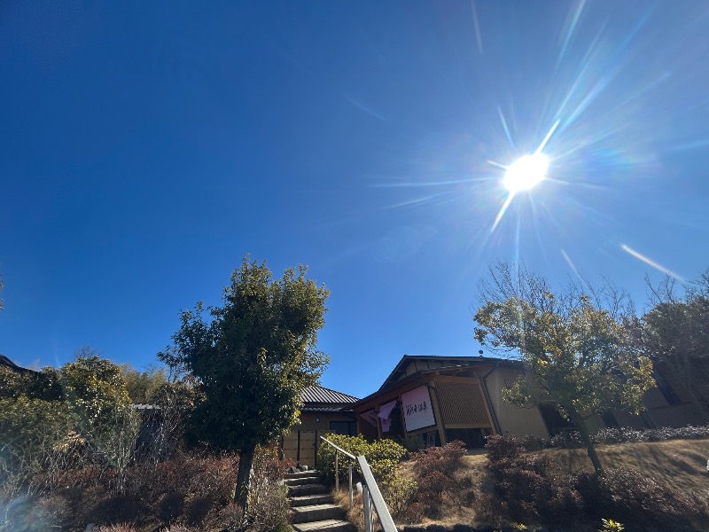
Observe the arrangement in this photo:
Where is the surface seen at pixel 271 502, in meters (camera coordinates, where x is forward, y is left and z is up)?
(6.54, 1.75, -4.98)

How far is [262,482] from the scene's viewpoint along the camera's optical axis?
7281mm

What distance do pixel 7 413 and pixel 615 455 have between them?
55.4 feet

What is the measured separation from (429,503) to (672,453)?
756 centimetres

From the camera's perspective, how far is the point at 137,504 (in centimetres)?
705

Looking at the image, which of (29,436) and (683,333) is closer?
(29,436)

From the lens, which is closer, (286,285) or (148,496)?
(148,496)

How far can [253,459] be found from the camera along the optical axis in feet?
29.7

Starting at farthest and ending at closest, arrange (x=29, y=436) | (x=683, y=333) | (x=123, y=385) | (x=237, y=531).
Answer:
1. (x=683, y=333)
2. (x=123, y=385)
3. (x=29, y=436)
4. (x=237, y=531)

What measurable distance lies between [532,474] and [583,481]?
108 centimetres

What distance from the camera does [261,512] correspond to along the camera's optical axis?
6.42 meters

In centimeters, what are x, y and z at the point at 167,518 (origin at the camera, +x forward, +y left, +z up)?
(663, 401, -539)

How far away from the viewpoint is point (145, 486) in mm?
7422

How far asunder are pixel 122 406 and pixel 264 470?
190 inches

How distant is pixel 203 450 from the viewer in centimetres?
911

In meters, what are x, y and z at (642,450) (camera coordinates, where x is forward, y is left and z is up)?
(9.05, -8.42, -5.40)

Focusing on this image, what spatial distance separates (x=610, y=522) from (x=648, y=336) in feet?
59.7

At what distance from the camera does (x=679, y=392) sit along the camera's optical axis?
17.1m

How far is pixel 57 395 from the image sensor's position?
11953 mm

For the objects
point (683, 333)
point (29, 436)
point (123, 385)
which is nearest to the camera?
point (29, 436)

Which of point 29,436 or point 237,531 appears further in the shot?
point 29,436

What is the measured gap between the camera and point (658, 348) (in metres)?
17.2

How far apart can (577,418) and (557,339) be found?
2.24 meters
